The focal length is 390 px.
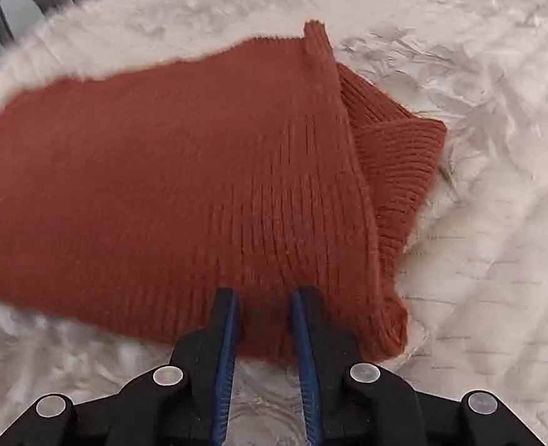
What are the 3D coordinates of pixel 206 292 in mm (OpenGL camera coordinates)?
(-24, -25, -134)

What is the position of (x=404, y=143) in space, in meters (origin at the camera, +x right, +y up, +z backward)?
(0.057, 0.034, -0.158)

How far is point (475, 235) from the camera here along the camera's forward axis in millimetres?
139

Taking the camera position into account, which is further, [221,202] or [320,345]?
[221,202]

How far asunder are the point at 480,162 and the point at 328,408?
0.454 feet

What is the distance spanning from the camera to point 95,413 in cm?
7.1

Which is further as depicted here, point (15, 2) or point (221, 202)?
point (15, 2)

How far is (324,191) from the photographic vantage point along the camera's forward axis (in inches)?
5.71

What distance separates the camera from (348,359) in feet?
0.289

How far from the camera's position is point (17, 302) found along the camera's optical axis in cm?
15.7

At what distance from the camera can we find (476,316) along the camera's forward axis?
4.72 inches

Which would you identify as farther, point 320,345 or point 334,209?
point 334,209

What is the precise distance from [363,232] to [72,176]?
0.511ft

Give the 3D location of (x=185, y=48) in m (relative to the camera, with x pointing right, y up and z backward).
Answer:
(-0.075, 0.148, -0.298)

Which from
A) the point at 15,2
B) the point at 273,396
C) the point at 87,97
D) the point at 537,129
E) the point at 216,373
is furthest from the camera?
the point at 15,2

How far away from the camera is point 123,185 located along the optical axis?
17.7cm

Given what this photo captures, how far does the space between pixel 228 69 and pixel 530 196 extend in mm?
191

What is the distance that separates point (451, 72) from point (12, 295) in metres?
0.276

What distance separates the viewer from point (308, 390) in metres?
0.082

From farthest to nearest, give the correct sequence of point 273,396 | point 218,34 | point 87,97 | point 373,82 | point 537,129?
1. point 218,34
2. point 87,97
3. point 373,82
4. point 537,129
5. point 273,396

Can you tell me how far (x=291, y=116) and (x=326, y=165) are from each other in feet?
0.138

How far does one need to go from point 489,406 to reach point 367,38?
25.2 centimetres

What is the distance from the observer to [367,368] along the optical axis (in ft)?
0.268
